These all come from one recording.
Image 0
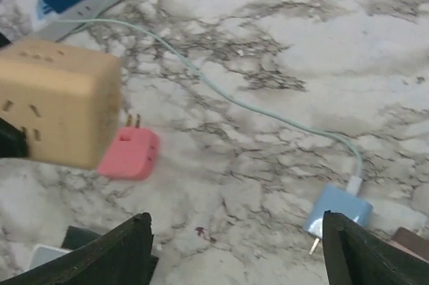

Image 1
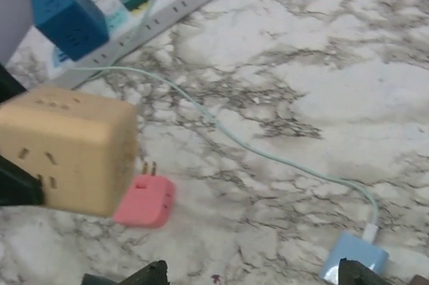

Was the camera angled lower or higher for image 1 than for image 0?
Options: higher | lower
higher

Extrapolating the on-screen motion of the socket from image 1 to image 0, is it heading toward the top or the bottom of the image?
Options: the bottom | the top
the top

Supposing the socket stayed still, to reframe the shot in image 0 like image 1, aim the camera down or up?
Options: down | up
up

